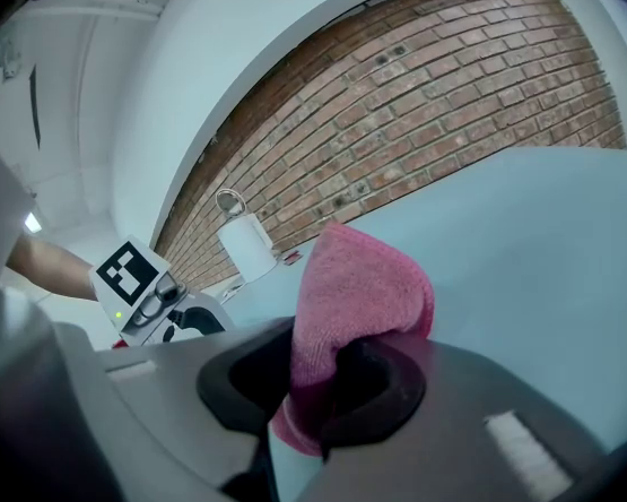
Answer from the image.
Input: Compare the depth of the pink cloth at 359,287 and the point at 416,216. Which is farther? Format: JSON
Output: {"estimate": "point at 416,216"}
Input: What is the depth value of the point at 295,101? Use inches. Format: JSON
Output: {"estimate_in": 19.2}
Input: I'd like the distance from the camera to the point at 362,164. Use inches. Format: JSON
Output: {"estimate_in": 20.1}
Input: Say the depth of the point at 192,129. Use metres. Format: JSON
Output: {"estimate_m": 0.554}
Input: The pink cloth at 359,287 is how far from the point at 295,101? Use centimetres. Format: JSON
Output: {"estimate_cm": 69.5}
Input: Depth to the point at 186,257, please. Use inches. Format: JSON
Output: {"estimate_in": 51.0}
